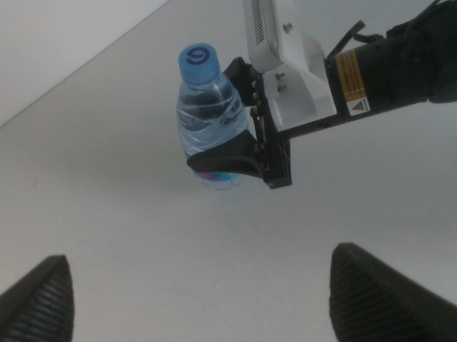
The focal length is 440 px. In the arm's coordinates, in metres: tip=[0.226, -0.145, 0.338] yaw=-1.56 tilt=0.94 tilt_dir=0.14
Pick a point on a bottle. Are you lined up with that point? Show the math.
Bottle: at (210, 106)
Where the gripper would land if lowered straight down: below the image
Error right in the image ~ -0.014 m
Error up in the image ~ 0.195 m
Image right, in the arm's axes = (cos(yaw), sin(yaw)) = (cos(-1.56), sin(-1.56)) = (0.011, -1.000)
Image up, in the arm's axes = (-sin(yaw), cos(yaw)) = (1.000, 0.011)
Move = error right * image right + error up * image up = -0.014 * (0.011, -1.000) + 0.195 * (1.000, 0.011) = (0.195, 0.016) m
New position = tip + move = (0.226, -0.145) + (0.195, 0.016) = (0.421, -0.129) m
Distance to move = sqrt(0.195**2 + 0.016**2) = 0.196 m
Lined up (within 0.02 m)? 0.196 >= 0.02, so no
